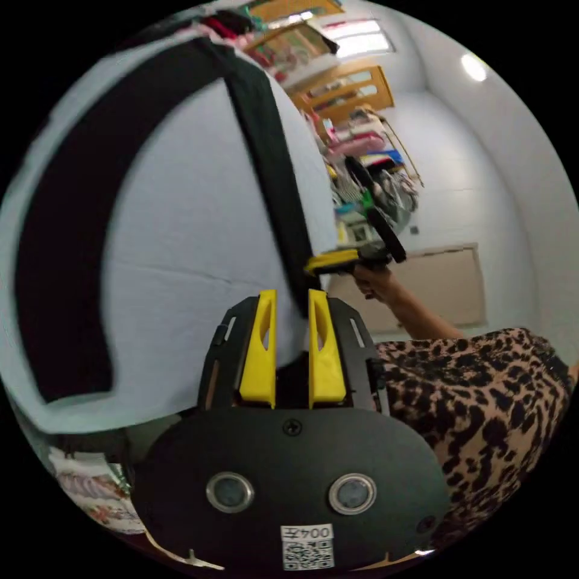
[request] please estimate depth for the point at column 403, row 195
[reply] 1.651m
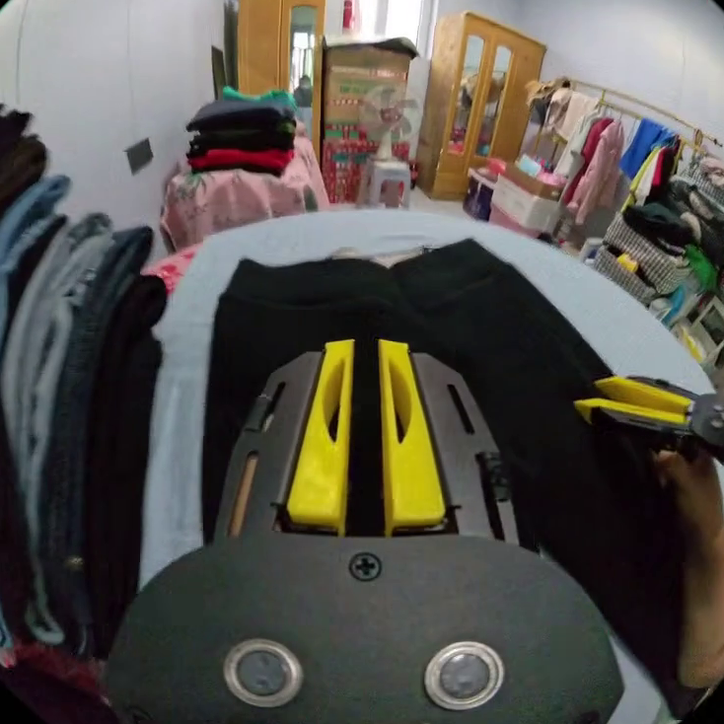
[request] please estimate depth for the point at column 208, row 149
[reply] 0.820m
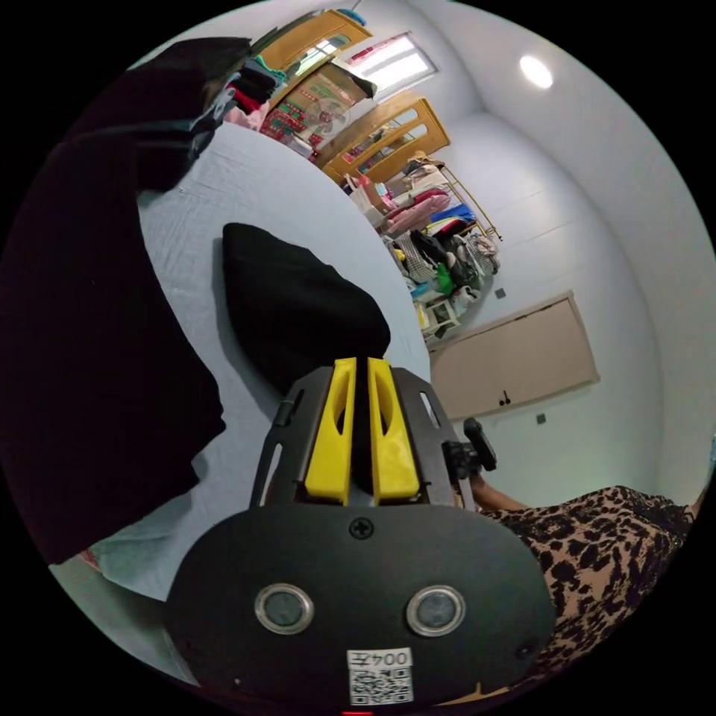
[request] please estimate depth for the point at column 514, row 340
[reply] 2.229m
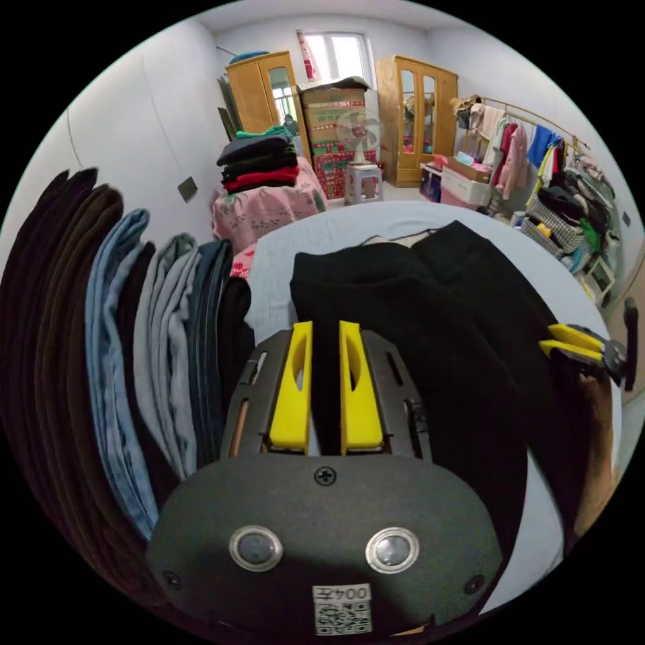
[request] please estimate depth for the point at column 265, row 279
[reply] 0.356m
